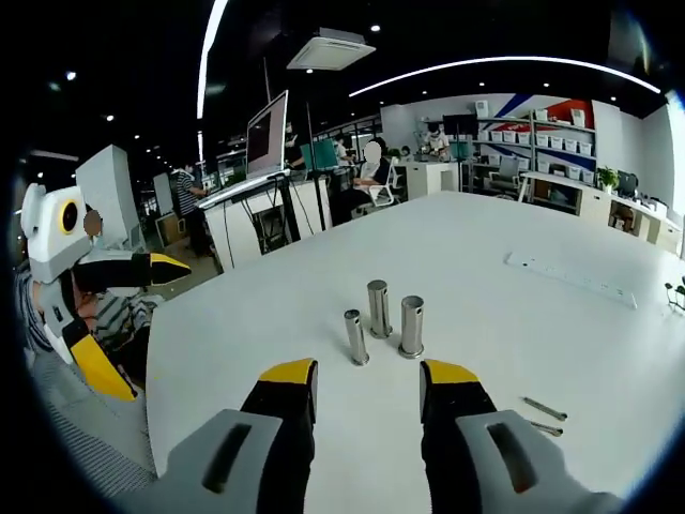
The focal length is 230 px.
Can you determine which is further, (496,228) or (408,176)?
(408,176)

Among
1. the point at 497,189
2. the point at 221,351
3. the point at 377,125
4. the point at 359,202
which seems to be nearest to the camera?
the point at 221,351

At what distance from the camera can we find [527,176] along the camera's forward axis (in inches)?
78.24

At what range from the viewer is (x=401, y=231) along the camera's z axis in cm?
53.0

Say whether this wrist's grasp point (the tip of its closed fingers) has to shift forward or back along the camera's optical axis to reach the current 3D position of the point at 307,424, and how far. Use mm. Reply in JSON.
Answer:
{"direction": "back", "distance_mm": 57}

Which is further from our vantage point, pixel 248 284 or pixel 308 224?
pixel 308 224

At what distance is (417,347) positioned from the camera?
0.204m

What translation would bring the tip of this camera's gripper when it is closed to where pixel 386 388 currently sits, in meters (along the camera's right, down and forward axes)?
(0.023, 0.051, 0.054)

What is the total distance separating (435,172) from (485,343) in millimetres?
3450

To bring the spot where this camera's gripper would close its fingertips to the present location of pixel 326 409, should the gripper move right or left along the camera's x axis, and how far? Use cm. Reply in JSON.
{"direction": "left", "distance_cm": 3.0}

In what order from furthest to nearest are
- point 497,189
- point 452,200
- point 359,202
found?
point 497,189 > point 359,202 > point 452,200

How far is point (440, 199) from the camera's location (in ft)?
2.679

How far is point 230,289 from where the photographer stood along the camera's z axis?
1.220 feet

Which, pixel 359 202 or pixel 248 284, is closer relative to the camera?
pixel 248 284

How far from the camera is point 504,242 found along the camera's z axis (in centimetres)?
41.5

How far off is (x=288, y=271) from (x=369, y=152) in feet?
7.609

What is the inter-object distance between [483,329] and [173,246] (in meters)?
5.111

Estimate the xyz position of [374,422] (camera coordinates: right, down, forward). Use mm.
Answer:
(14, 130, 149)

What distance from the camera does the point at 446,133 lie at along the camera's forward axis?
10.588 ft

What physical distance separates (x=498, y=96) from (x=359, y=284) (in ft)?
19.447

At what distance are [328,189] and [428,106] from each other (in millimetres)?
4533

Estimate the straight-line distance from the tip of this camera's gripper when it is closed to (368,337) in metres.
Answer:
0.118

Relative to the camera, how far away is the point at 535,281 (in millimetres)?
277

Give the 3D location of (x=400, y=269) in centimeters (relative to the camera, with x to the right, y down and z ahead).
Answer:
(7.3, 1.3, 37.2)

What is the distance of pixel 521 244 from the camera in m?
0.394

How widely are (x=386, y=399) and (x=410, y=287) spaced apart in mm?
180

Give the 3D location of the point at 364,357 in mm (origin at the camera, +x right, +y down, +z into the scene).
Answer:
(7, 92, 206)
